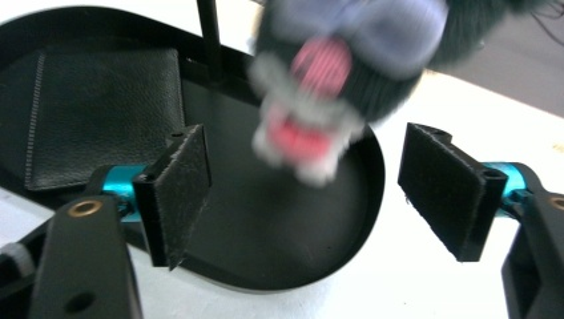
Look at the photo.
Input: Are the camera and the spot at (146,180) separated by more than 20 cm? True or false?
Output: False.
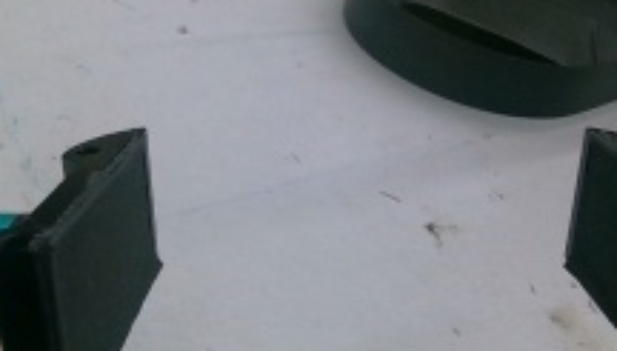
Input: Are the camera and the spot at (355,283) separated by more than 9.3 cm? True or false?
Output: True.
